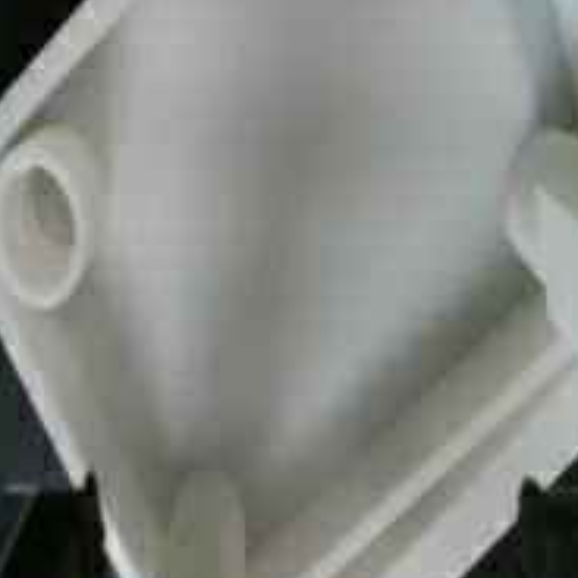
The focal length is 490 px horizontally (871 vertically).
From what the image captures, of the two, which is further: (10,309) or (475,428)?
(475,428)

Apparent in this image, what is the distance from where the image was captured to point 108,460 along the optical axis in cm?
19.4

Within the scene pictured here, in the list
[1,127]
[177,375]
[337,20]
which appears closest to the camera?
[1,127]

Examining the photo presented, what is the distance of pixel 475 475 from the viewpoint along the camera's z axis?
0.198 m

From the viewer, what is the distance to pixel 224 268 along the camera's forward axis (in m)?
0.200

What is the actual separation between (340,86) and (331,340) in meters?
0.059

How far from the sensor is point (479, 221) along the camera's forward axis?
0.203 metres

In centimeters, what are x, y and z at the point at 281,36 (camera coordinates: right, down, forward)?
(-0.3, -5.3, 18.4)

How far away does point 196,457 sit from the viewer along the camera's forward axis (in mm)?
215

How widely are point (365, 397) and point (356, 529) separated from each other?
0.033 m

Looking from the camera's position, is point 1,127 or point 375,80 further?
point 375,80

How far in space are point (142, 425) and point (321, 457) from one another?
7.7 centimetres

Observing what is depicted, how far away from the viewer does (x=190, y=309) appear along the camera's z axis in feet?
0.662

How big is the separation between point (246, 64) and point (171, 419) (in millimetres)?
90

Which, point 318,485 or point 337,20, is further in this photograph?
point 318,485

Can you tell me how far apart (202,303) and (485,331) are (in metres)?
0.118

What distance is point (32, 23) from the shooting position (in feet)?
0.587

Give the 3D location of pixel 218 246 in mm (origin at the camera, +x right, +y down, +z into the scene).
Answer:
(-28, -10, 198)

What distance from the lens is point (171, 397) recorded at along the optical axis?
0.209 m

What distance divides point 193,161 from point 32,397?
74 millimetres

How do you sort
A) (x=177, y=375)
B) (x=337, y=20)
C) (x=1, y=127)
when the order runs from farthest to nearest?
(x=177, y=375) → (x=337, y=20) → (x=1, y=127)

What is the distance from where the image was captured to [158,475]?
216 millimetres

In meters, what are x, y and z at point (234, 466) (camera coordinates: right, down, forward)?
(-0.024, 0.044, 0.217)
